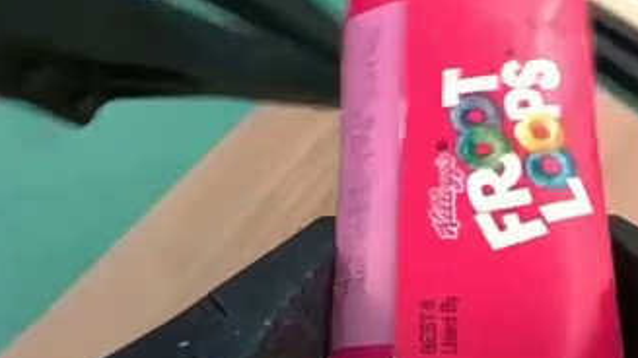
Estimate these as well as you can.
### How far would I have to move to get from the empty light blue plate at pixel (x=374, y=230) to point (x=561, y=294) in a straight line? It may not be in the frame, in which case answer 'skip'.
skip

### Which one is closer to the lens, point (x=61, y=353) or point (x=489, y=49), in this image?
Point (x=489, y=49)

### From where this photo was taken, how far away is the box at pixel (x=477, y=193)? It may not be in the frame, in which case answer 'skip'.
8.9 cm

